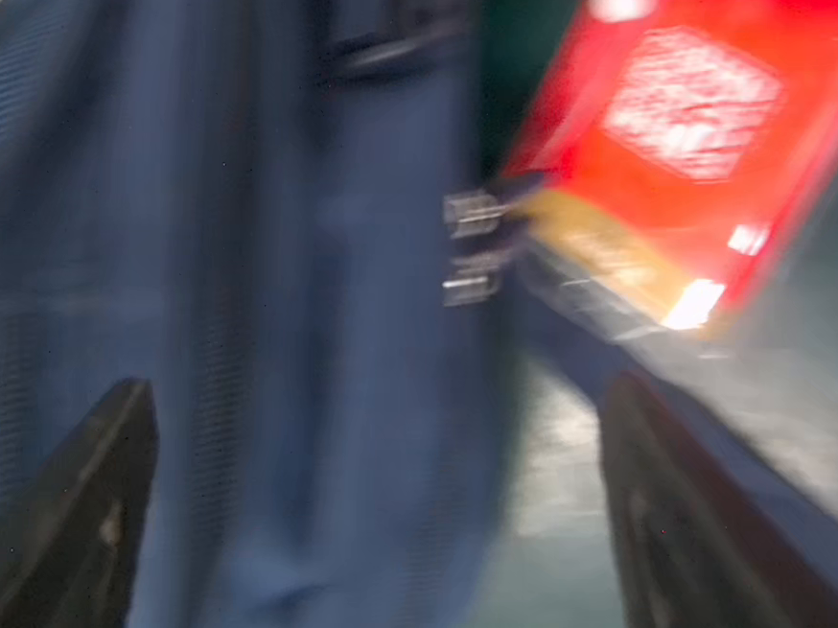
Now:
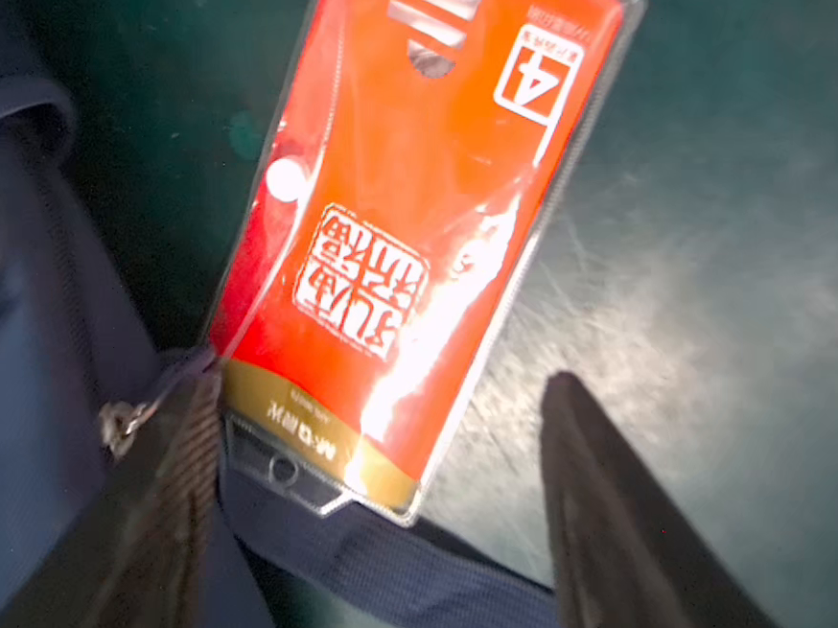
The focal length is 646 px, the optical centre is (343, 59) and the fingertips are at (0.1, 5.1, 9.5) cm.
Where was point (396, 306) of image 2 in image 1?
[722, 127]
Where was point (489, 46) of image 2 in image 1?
out of view
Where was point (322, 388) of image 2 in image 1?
[629, 213]
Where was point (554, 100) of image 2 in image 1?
out of view
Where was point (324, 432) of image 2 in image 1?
[626, 257]
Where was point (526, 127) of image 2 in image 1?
out of view
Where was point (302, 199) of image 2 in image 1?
[628, 23]
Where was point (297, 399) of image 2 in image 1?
[599, 224]
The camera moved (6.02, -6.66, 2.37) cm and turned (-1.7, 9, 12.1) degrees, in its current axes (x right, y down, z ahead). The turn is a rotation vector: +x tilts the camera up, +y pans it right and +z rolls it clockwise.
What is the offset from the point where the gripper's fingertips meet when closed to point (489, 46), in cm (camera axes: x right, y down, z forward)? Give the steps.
Same point in image 1: out of view, so can't triangulate
Depth ≈ 17.2 cm
Right of the camera = (x − centre x) × depth / focal length = (489 − 343) × 17.2 / 646 = 3.9 cm
Down from the camera = (y − centre y) × depth / focal length = (46 − 59) × 17.2 / 646 = -0.3 cm
From the fingertips = (right, down, depth) − fingertips = (3.9, -0.3, 17.2) − (0.1, 5.1, 9.5) = (3.8, -5.4, 7.7) cm
Between the fingers? no
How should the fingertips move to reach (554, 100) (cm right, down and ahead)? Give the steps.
Same point in image 1: out of view, so can't triangulate
Depth ≈ 16.9 cm
Right of the camera = (x − centre x) × depth / focal length = (554 − 343) × 16.9 / 646 = 5.5 cm
Down from the camera = (y − centre y) × depth / focal length = (100 − 59) × 16.9 / 646 = 1.1 cm
From the fingertips = (right, down, depth) − fingertips = (5.5, 1.1, 16.9) − (0.1, 5.1, 9.5) = (5.4, -4.0, 7.4) cm
Between the fingers? no
